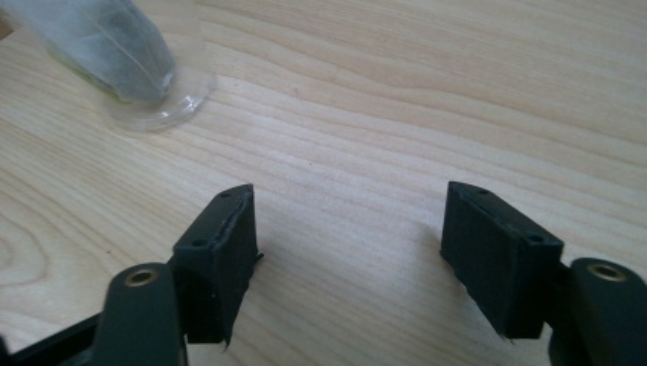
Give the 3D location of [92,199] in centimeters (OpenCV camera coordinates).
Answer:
(-8.3, 0.6, 11.8)

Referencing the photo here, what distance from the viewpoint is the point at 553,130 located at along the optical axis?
0.13 meters

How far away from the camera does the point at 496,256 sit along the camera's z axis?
0.07 m

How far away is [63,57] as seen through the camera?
0.10 meters

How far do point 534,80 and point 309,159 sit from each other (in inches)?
4.17

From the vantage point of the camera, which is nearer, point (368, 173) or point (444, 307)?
point (444, 307)

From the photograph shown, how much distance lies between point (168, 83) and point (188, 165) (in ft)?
0.11

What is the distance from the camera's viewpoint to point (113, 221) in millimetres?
114

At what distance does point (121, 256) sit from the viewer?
10.7cm

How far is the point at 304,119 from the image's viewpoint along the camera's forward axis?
135 millimetres

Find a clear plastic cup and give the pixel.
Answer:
(122,52)

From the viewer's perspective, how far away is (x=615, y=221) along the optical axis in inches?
4.35

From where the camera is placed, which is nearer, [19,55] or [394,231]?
[394,231]

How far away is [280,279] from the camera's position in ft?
0.34

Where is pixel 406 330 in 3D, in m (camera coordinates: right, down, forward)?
(0.024, 0.043, 0.095)

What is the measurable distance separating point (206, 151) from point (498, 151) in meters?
0.11

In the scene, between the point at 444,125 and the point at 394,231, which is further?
the point at 444,125
